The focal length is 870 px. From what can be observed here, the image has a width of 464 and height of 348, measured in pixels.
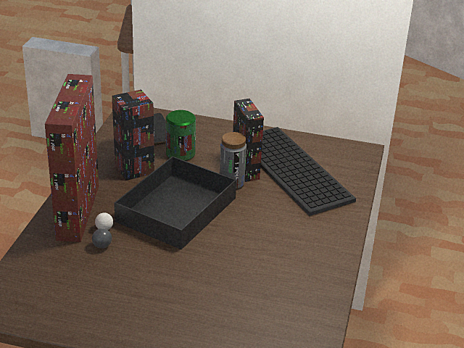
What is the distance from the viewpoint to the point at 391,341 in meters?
2.68

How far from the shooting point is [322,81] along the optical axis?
2382 mm

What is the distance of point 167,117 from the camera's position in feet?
6.99

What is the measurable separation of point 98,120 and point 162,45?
112.8 centimetres

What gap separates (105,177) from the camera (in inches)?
82.50

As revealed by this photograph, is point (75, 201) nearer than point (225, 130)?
Yes

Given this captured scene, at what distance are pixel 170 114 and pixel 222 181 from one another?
0.23 meters

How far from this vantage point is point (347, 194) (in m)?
2.05

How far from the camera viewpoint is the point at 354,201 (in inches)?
80.59

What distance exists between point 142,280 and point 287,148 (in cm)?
59.6

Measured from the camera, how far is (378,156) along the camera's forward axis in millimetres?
2220

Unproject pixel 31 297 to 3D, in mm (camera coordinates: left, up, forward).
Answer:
(400, -247, 1738)

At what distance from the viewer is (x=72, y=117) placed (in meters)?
1.75

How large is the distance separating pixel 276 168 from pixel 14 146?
1.71 meters

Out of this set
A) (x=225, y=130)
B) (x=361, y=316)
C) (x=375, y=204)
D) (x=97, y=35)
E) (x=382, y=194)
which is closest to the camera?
(x=225, y=130)

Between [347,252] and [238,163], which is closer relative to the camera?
[347,252]

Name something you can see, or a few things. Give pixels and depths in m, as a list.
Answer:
- box [72,156]: 1.764 m
- bin [175,201]: 2.020 m

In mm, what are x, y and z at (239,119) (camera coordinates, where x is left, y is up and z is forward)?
(-18, 130, 2061)
